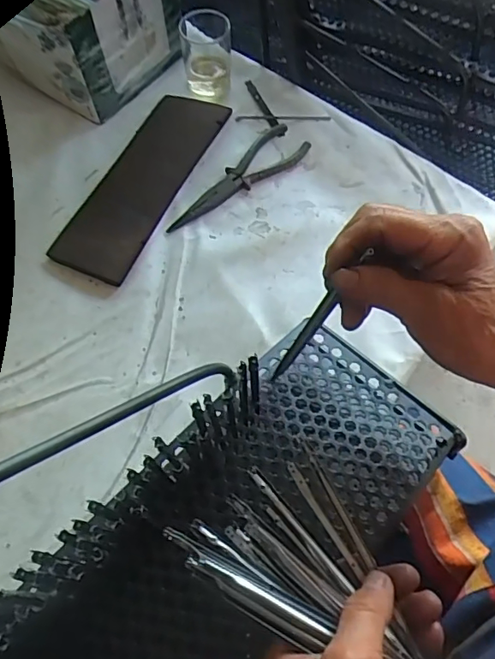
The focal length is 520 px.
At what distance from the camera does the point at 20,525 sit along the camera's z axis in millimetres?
408

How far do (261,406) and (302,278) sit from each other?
18.9cm

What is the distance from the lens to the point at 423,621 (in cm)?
27.3

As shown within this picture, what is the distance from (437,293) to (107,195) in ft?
1.26

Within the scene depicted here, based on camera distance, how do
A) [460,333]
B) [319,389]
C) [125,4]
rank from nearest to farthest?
[460,333]
[319,389]
[125,4]

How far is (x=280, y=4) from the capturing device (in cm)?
63.8

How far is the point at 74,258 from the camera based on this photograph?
511 mm

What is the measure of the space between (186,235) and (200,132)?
0.14 m

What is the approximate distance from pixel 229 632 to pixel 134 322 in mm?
280

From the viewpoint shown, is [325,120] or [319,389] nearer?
[319,389]

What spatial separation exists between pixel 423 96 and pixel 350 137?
0.491ft

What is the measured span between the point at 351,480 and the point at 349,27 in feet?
1.81

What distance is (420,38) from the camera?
583 mm

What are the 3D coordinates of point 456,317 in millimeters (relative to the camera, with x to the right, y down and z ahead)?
(106, -6, 266)

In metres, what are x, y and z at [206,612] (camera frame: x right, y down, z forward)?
(-0.024, 0.165, 0.305)

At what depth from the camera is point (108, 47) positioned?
1.886ft

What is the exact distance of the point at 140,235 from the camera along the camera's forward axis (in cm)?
52.2

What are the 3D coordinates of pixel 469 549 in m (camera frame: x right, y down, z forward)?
(0.168, 0.166, 0.395)

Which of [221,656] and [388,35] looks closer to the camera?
[221,656]

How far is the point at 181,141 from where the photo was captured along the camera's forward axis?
0.59m

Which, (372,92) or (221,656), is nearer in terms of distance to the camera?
(221,656)

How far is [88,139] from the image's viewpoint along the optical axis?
61.1cm

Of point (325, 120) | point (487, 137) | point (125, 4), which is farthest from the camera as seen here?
point (487, 137)
